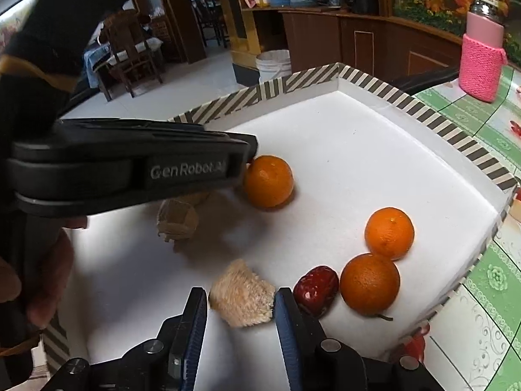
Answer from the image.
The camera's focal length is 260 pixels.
Input: Dragging a cursor across the photo from the left edge to the right edge, which would it pass first, the orange @ (370, 279) or the beige chunk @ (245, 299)?
Output: the beige chunk
Input: To carry something from the orange @ (370, 279) over to the beige chunk, which direction in the camera image does the arm travel, left or right?
Output: left
